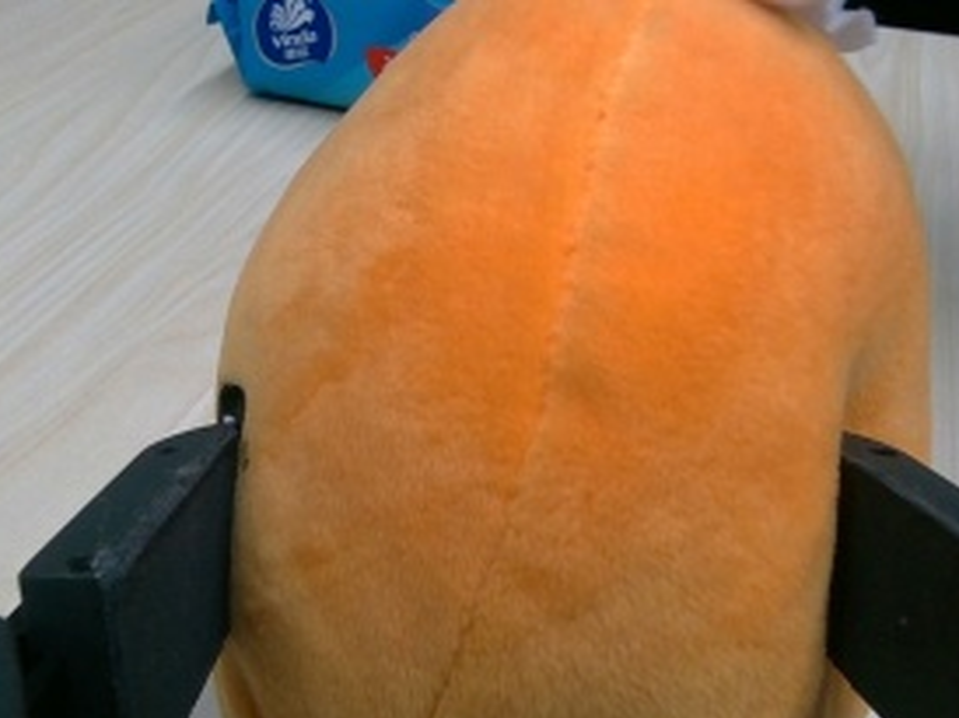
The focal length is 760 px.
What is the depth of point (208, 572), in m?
0.079
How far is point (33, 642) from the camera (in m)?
0.063
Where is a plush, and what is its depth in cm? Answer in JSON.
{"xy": [579, 351], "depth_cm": 6.8}
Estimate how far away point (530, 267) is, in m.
0.070
